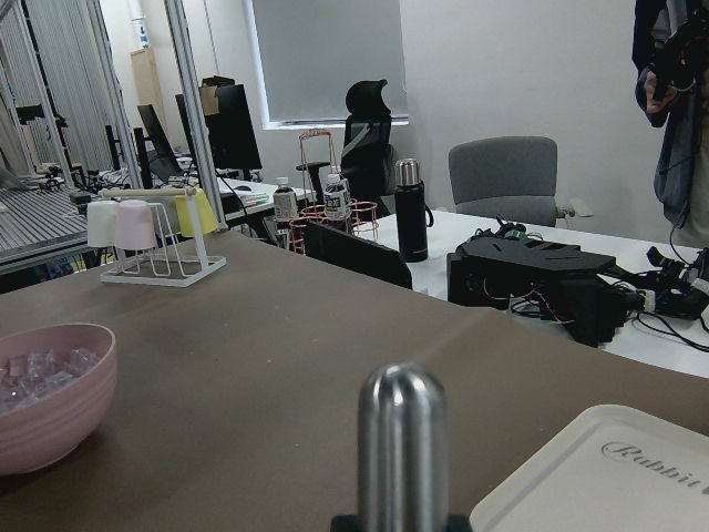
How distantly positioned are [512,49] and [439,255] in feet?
5.518

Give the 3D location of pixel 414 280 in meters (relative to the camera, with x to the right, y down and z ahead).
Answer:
(0.132, 0.037, 1.146)

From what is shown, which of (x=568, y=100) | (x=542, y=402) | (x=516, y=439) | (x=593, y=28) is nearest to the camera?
(x=516, y=439)

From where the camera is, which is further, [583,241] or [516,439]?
[583,241]

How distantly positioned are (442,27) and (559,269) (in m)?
2.356

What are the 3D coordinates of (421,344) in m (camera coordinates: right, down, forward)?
(0.085, 0.103, 0.662)

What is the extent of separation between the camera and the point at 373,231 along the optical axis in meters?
1.435

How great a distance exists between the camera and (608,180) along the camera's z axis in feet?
7.694

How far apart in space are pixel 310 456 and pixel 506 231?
2.438ft

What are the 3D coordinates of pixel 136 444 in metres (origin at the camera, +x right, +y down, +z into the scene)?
(-0.228, 0.188, 0.534)

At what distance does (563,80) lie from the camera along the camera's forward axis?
2.354 m

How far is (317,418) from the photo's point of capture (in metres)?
0.541

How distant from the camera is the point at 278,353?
2.247 ft

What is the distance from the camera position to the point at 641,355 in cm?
76.4

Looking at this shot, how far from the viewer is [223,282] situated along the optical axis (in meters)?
0.974

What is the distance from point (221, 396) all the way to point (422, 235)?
751mm

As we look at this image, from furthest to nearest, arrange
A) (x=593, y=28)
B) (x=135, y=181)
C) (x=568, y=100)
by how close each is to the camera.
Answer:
1. (x=568, y=100)
2. (x=593, y=28)
3. (x=135, y=181)

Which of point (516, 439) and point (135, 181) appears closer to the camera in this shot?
point (516, 439)

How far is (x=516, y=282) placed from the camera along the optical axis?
0.908m

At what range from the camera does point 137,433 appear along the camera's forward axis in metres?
0.551

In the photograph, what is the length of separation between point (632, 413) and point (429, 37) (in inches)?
108.16

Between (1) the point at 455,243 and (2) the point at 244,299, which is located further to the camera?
(1) the point at 455,243
